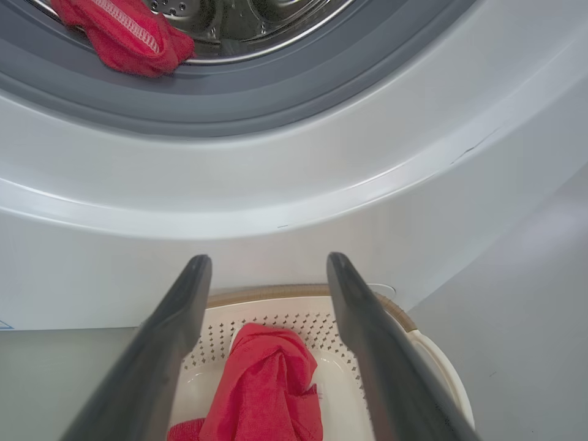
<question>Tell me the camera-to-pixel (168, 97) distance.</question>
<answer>18.2 centimetres.</answer>
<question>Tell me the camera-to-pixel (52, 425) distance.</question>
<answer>29.9 centimetres.</answer>
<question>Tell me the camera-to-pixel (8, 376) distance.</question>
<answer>31.6 centimetres.</answer>
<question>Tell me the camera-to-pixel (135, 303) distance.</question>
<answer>30.6 centimetres.</answer>
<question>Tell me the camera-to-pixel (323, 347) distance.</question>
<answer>38.8 centimetres.</answer>
